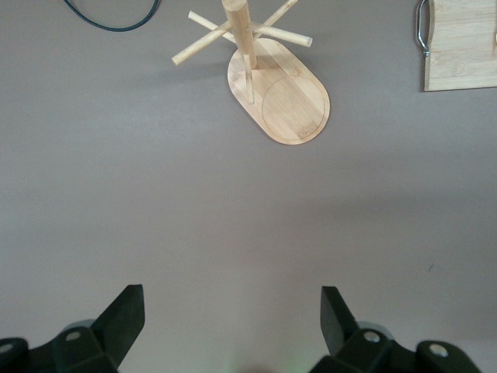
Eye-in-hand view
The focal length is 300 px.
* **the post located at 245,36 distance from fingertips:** 0.32 m
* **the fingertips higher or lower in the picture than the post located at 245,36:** lower
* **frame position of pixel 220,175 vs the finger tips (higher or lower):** higher
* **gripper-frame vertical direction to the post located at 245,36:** up
